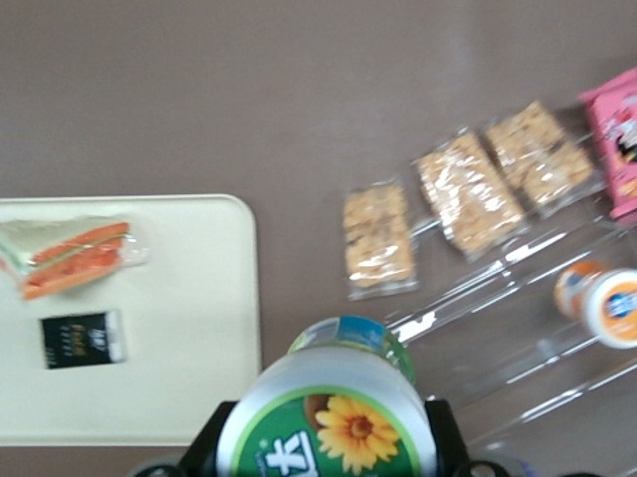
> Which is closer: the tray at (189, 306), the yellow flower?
Going with the yellow flower.
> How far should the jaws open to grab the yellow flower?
Something like 1.8 centimeters.
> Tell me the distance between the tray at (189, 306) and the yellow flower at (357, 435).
46.6 centimeters
